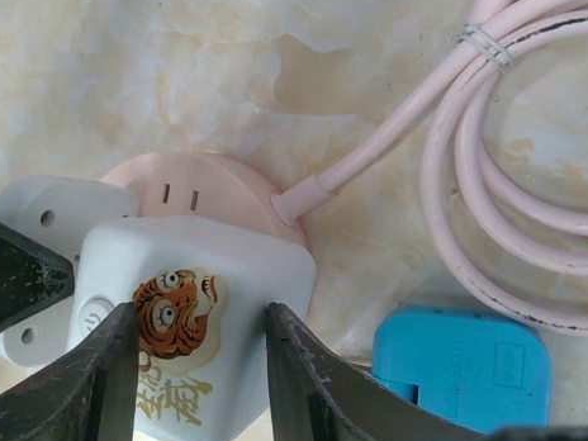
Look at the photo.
**Question:** Range to the point at (558, 385) in inches? Reply in plain English.
**Answer:** It's roughly 7.7 in from the lens.

**Question:** The point at (236, 46) vs the point at (484, 382): is the first one farther from the camera?
**Answer:** Yes

**Question:** Guess how far the point at (327, 426) is from the lens. Report lengths in inches. Reply in plain English.
**Answer:** About 2.9 in.

**Question:** Using depth, how far is the point at (484, 382) from the point at (374, 224) in inches? Reply in plain English.
**Answer:** It's about 2.6 in.

